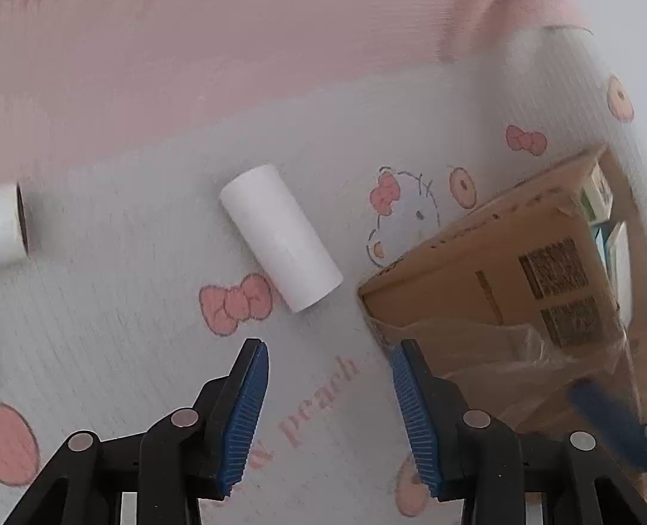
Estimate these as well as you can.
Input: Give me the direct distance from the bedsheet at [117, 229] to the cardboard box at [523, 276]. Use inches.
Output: 10.0
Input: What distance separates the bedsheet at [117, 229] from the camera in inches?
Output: 8.6
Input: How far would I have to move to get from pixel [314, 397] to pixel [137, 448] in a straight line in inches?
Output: 8.0
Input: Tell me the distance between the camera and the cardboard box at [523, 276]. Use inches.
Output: 7.2
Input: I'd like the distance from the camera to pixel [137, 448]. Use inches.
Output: 2.7
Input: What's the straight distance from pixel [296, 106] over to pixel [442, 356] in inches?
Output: 10.0
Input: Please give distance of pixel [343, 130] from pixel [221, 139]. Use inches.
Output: 5.1
